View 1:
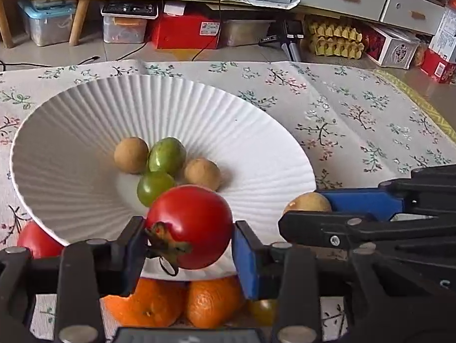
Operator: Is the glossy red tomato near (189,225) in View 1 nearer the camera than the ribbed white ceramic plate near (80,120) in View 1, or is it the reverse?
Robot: The glossy red tomato.
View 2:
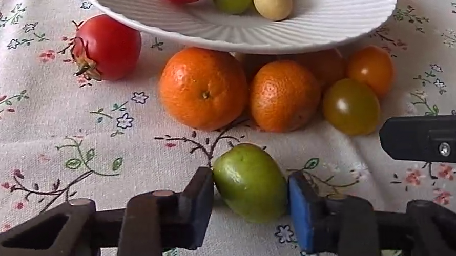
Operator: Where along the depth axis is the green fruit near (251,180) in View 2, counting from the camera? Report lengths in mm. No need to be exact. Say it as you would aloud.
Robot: One hundred forty-three millimetres.
